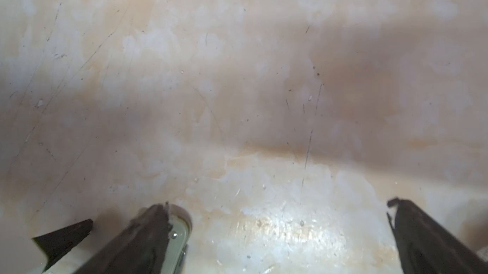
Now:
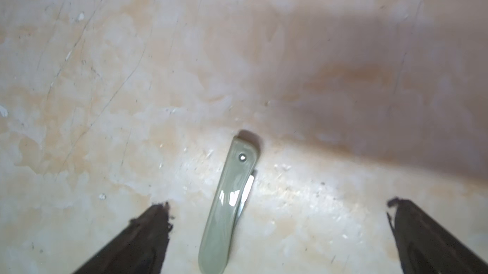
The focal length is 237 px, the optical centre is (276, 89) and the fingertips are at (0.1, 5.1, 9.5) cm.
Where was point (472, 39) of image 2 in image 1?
[367, 117]
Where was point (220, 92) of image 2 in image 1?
[156, 170]
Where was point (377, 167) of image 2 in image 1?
[295, 240]
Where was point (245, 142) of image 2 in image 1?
[178, 218]
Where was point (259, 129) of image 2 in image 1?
[190, 205]
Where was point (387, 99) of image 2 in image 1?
[299, 173]
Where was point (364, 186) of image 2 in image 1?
[285, 260]
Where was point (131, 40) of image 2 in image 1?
[81, 123]
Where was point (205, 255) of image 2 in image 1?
out of view
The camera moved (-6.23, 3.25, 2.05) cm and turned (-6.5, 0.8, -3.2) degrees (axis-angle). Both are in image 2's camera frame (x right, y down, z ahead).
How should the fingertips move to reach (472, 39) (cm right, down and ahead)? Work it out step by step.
In image 1: (367, 117)
Lens distortion: small
Without the rotation = (367, 117) rotated by (6.5, -0.8, 3.2) degrees = (362, 95)
Parallax in x = 362 - 472 = -110 px
Pixels from centre = 362 - 276 = 86 px
Depth = (focal length × move right - pixels from centre × move ahead) / parallax = (237 × (-6.23) - 86 × 2.05) / (-110) = (-1476.51 - 176.3) / (-110) = -1652.81 / (-110) = 15.0 cm
Right of the camera ≈ 12.4 cm
Down from the camera ≈ -3.0 cm
From the fingertips = (right, down, depth) - fingertips = (12.4, -3.0, 15.0) - (0.1, 5.1, 9.5) = (12.3, -8.1, 5.5) cm
Is that point where the fingertips would close? no
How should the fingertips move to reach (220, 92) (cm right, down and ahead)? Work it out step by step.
In image 1: (156, 170)
Lens distortion: small
Without the rotation = (156, 170) rotated by (6.5, -0.8, 3.2) degrees = (152, 135)
Parallax in x = 152 - 220 = -68 px
Pixels from centre = 152 - 276 = -124 px
Depth = (focal length × move right - pixels from centre × move ahead) / parallax = (237 × (-6.23) - (-124) × 2.05) / (-68) = (-1476.51 - (-254.2)) / (-68) = -1222.31 / (-68) = 18.0 cm
Right of the camera = (x - centre x) × depth / focal length = (220 - 276) × 18.0 / 237 = -4.3 cm
Down from the camera = (y - centre y) × depth / focal length = (92 - 89) × 18.0 / 237 = 0.2 cm
From the fingertips = (right, down, depth) - fingertips = (-4.3, 0.2, 18.0) - (0.1, 5.1, 9.5) = (-4.4, -4.9, 8.5) cm
Is that point where the fingertips would close? no
